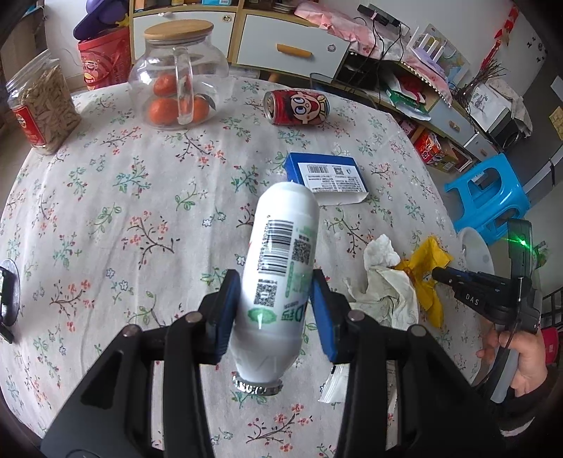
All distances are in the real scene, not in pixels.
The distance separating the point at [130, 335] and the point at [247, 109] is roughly 12.1 in.
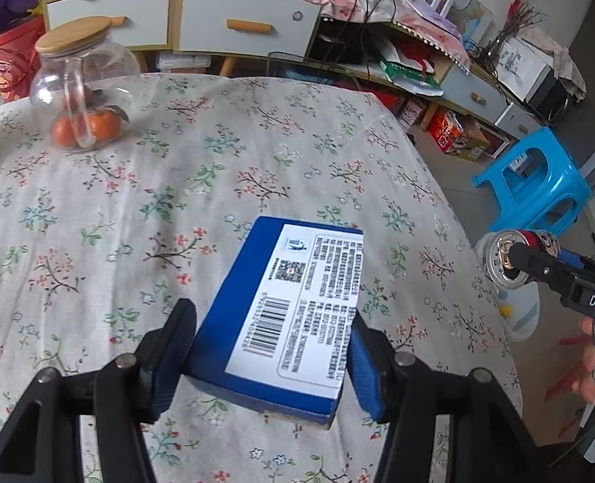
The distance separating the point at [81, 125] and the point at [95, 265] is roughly 4.8 in.
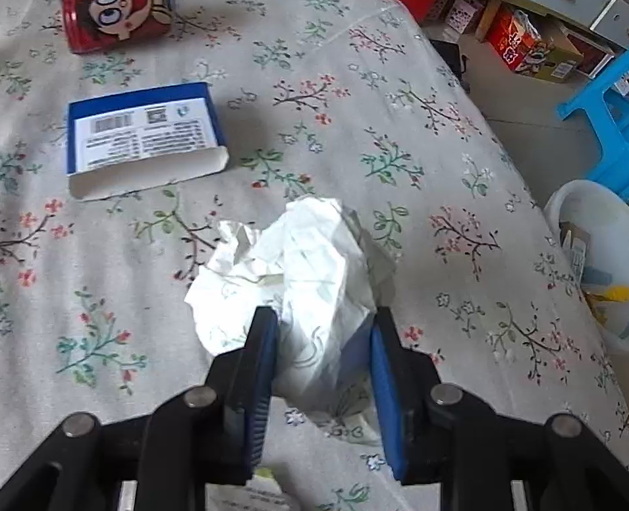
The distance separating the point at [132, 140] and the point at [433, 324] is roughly 7.8 in.
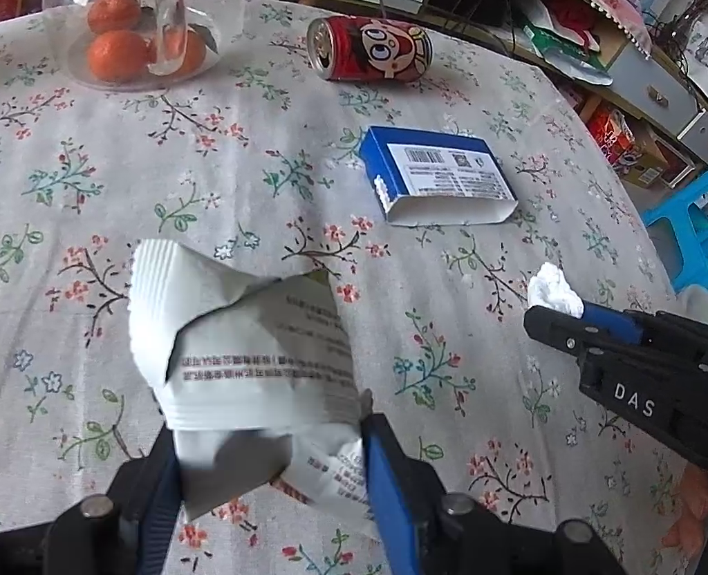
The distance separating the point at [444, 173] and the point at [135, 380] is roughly 7.7 in.
